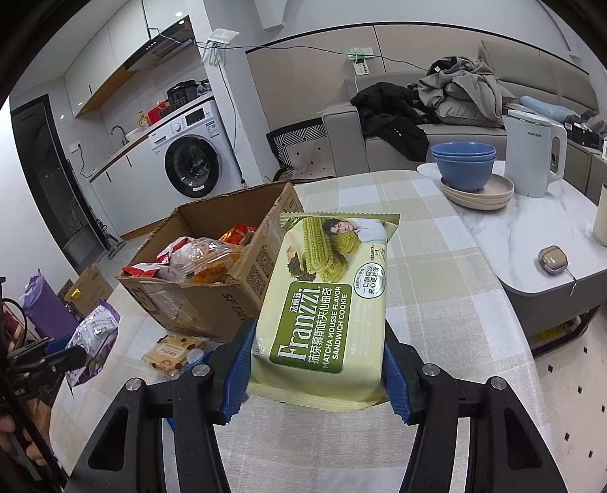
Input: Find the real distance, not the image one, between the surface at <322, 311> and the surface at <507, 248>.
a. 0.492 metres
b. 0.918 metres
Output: a
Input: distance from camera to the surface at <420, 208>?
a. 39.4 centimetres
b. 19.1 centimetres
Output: a
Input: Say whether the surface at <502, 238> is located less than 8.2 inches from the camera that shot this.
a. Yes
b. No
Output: b
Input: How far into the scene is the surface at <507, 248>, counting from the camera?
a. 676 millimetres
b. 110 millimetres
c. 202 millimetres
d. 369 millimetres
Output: d
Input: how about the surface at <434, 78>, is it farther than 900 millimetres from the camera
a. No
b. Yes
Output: b
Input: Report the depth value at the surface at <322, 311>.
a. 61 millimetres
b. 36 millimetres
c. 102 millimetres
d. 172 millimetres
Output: c
